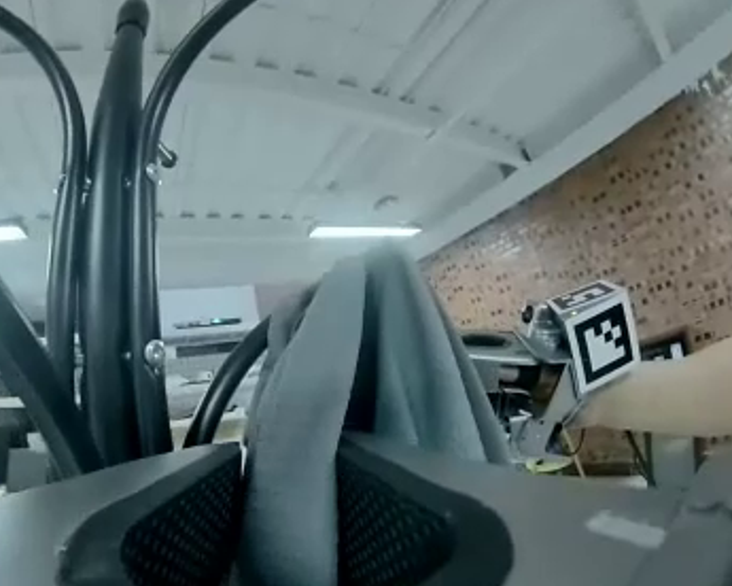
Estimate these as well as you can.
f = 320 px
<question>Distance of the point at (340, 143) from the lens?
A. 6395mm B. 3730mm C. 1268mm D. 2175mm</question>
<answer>D.</answer>
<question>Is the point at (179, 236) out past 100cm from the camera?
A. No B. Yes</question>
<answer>B.</answer>
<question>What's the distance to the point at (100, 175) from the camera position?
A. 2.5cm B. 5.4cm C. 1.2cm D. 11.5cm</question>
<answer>D.</answer>
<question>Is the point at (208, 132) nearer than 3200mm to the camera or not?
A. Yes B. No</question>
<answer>A.</answer>
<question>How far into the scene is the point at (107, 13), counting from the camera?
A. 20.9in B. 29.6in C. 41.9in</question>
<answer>B.</answer>
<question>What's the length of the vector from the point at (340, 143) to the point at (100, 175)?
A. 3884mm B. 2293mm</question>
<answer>B.</answer>
